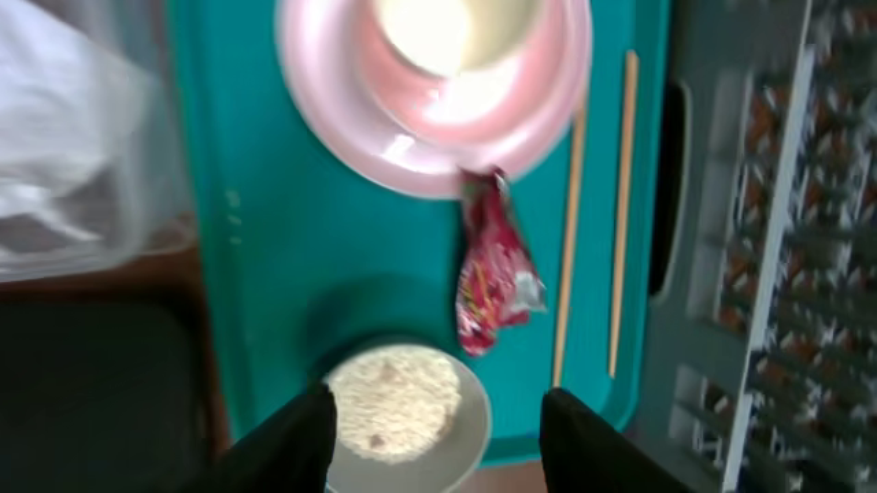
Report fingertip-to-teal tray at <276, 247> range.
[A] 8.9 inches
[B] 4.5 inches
A
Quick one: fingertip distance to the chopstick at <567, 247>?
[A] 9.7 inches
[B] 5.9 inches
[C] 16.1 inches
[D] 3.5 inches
A
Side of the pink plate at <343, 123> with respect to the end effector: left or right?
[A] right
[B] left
B
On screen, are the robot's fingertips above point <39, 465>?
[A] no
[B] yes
B
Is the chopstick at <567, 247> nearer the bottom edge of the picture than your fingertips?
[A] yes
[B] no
B
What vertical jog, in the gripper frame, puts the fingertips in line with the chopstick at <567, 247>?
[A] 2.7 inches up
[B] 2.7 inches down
B
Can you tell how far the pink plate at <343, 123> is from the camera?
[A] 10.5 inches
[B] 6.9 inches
A
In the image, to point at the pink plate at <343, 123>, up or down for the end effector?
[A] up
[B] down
A
